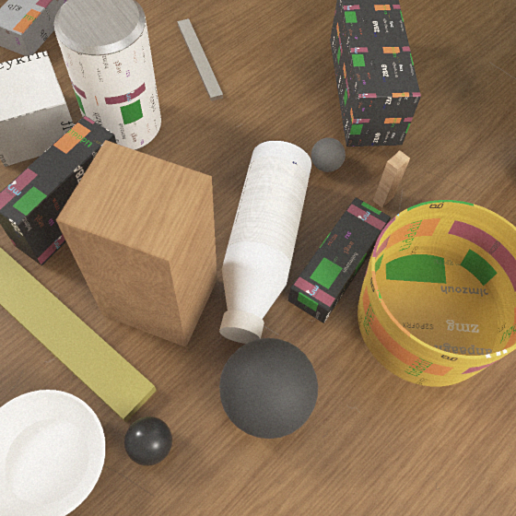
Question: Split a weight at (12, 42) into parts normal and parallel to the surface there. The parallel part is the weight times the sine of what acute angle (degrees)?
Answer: 90

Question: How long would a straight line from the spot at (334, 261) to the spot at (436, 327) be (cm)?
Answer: 9.2

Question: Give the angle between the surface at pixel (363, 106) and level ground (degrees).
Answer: 90

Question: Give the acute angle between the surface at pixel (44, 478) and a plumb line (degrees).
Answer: 90

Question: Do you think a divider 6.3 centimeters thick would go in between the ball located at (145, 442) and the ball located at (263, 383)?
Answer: no

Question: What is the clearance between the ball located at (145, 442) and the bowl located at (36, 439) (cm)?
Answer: 1.3

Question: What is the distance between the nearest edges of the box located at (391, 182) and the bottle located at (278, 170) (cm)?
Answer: 5.7

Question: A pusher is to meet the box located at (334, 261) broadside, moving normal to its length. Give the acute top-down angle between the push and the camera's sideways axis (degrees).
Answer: 30

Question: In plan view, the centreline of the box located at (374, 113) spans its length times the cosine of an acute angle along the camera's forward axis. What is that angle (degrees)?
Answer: 7

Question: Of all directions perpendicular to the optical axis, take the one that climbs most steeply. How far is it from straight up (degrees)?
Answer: 63

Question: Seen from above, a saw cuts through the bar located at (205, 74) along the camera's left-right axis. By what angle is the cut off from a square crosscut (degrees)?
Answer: 25

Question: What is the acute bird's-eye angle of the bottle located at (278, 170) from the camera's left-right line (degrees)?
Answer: 78

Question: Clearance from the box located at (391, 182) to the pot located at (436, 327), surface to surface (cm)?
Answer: 4.5

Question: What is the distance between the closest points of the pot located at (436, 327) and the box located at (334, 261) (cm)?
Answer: 0.8

